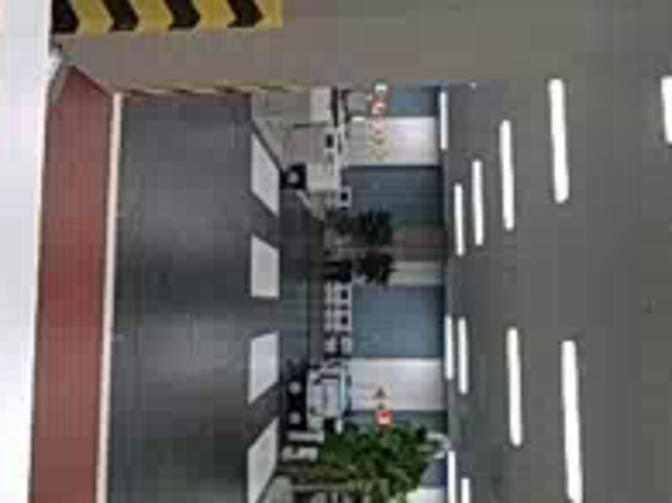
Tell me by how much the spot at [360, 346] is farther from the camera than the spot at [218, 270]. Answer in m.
about 6.01 m
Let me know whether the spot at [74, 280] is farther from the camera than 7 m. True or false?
false
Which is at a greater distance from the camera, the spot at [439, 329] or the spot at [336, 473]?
the spot at [439, 329]
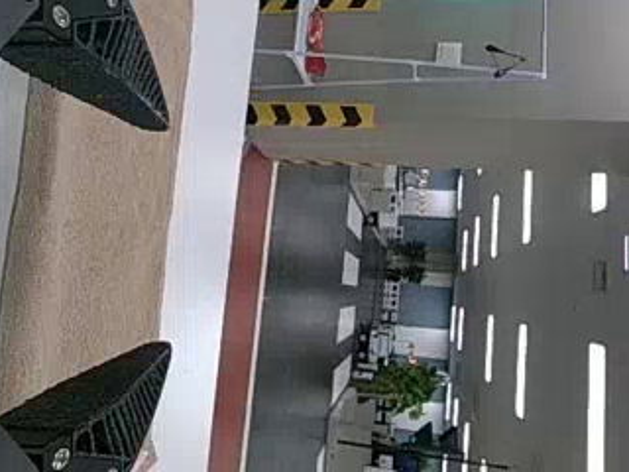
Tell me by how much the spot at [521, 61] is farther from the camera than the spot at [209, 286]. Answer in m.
about 1.36 m
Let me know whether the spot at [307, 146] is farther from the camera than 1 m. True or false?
true
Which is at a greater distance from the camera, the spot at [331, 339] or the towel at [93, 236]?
the spot at [331, 339]
